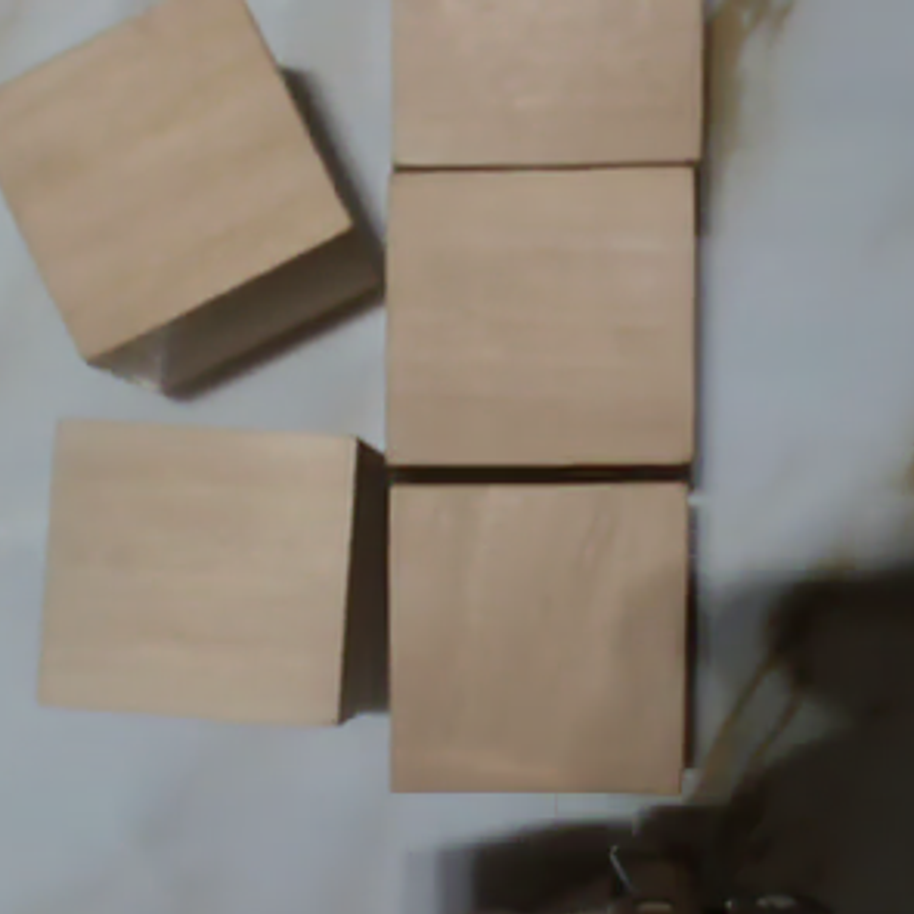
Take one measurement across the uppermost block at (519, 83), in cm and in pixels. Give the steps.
Real size ≈ 4.8 cm
Edges: (398, 83), (701, 83)
Size in the image = 701 − 398 = 303 px
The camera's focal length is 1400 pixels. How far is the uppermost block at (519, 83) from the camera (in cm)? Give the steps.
Distance from the camera = focal length × real size / size in the image = 1400 × 4.8 / 303 = 22.2 cm
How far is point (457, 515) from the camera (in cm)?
22.4
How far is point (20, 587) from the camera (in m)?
0.279
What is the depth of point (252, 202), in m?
0.229
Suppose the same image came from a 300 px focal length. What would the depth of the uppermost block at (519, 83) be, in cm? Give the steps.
Distance from the camera = focal length × real size / size in the image = 300 × 4.8 / 303 = 4.8 cm
